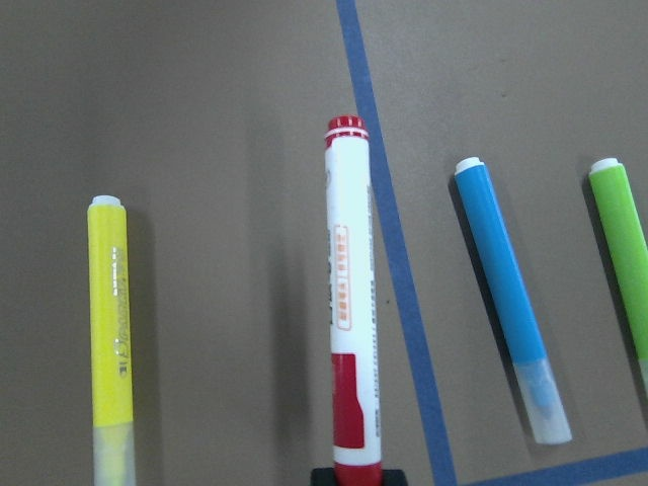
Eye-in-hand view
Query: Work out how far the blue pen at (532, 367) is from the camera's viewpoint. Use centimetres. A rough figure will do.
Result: 20 cm
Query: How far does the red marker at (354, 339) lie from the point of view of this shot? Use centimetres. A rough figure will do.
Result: 14 cm
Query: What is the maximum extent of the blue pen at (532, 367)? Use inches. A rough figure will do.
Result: 5 in
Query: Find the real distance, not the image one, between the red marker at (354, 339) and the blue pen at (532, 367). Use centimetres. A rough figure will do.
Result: 11 cm
